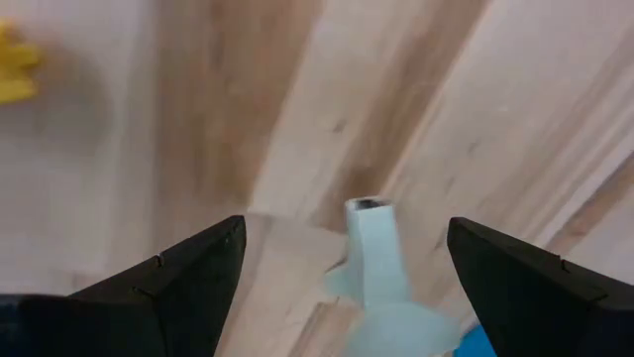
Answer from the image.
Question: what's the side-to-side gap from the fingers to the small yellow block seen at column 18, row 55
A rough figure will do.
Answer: left by 8 centimeters

